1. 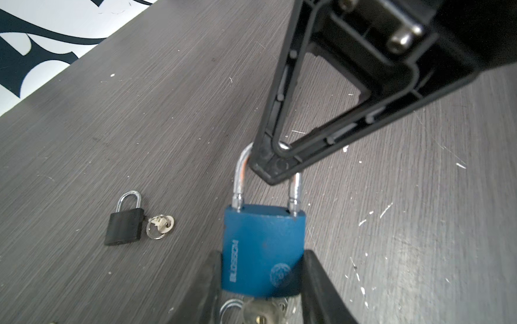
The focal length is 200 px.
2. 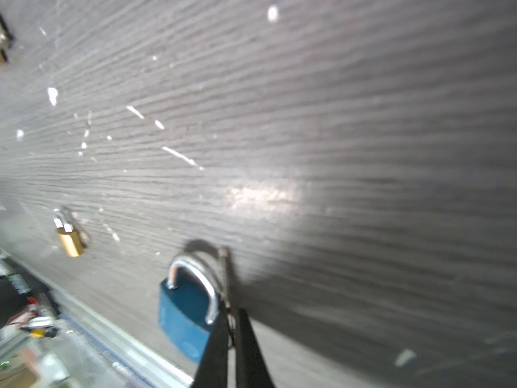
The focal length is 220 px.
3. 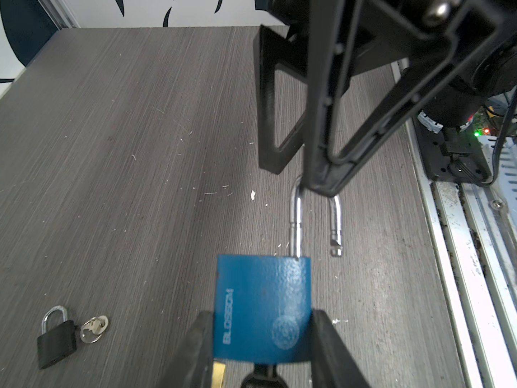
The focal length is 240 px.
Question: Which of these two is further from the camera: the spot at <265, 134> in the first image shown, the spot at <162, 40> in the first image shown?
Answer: the spot at <162, 40> in the first image shown

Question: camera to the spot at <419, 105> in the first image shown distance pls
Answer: ~6.4cm

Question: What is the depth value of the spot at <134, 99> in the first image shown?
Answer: ~30.4cm

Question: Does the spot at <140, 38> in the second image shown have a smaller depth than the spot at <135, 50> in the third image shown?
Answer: yes

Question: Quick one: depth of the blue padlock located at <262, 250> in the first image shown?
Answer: ~9.0cm

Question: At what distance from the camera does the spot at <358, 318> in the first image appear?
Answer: ~16.1cm

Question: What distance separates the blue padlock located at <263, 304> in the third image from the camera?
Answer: ~8.9cm

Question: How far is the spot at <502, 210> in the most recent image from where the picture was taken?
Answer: ~27.9cm

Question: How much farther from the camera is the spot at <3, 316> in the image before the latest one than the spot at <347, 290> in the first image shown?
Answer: 11.2cm

